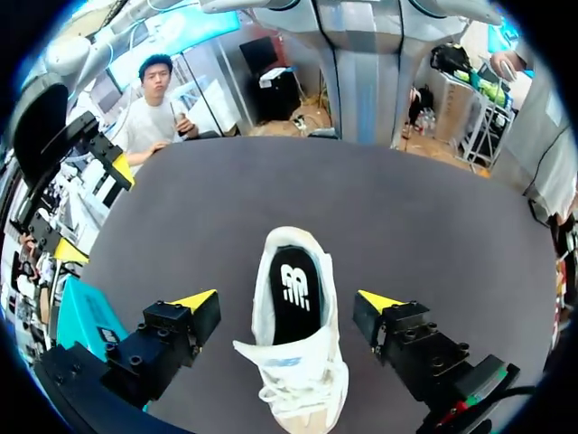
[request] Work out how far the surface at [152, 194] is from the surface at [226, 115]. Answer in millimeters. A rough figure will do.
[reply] about 1573 mm
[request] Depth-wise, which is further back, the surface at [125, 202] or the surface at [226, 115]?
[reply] the surface at [226, 115]
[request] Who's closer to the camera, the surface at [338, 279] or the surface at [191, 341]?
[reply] the surface at [191, 341]
